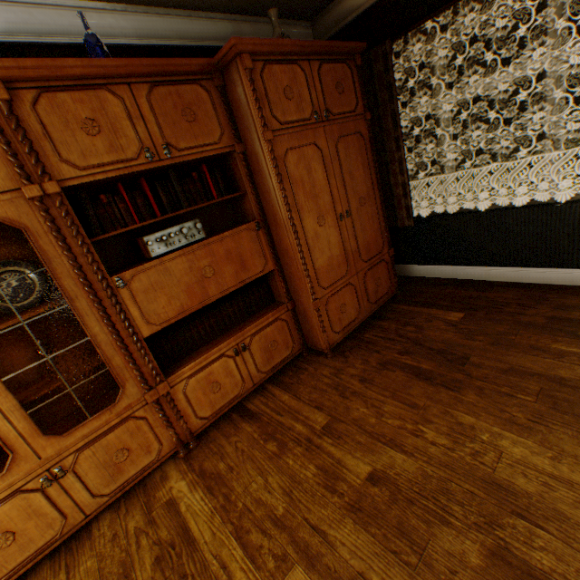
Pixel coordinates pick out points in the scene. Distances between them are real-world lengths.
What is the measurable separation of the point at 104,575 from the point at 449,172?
4.30m

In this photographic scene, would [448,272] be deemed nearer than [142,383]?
No

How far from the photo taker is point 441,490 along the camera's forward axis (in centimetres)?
150

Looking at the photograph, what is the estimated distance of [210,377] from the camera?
2.34 m

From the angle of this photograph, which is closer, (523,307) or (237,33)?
(523,307)

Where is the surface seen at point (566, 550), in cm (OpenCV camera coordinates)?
(112, 106, 118)

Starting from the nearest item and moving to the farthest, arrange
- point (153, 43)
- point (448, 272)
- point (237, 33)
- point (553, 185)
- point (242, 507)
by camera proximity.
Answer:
point (242, 507) < point (153, 43) < point (553, 185) < point (237, 33) < point (448, 272)

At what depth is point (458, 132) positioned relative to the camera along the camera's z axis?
16438 mm

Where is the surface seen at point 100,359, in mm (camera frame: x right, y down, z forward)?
(-1245, 455, 1901)

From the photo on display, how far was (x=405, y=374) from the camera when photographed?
7.63 ft

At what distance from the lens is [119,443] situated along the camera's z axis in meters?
1.95

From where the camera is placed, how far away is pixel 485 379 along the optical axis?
6.75 ft

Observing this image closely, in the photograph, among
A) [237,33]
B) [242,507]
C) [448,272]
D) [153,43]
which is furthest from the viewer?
[448,272]

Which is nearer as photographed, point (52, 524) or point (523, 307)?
point (52, 524)

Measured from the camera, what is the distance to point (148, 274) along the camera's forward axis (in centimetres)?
197

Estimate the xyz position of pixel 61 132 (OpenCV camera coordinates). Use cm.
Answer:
(-128, -88, 162)

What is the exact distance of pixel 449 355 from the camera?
2.38m

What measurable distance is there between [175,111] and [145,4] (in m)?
1.09

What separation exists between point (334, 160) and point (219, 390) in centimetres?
225

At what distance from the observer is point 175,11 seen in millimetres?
2422

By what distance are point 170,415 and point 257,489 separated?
2.73ft

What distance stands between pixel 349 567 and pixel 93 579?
4.66 ft

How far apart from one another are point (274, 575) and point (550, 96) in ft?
12.6
